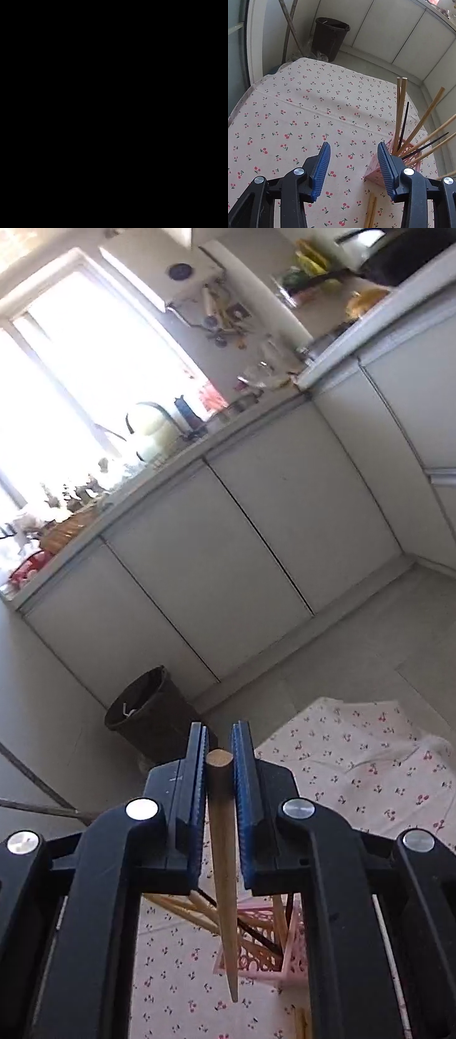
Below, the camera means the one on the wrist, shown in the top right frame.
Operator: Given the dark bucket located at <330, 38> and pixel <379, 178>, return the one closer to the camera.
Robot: Pixel <379, 178>.
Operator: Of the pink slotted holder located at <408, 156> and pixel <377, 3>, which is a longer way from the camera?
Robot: Pixel <377, 3>.
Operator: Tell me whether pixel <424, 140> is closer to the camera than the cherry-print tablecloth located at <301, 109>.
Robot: Yes.
